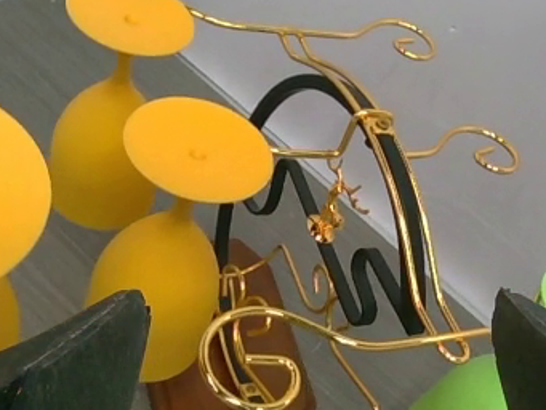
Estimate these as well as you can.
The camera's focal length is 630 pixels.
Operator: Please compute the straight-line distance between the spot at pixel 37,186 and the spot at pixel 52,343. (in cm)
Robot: 10.5 centimeters.
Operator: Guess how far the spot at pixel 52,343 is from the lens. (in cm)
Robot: 10.9 centimeters.
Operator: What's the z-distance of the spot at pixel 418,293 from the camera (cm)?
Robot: 30.9 centimeters.
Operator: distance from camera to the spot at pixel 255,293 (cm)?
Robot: 59.1 centimeters.
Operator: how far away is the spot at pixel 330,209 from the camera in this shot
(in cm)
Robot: 39.0 centimeters.
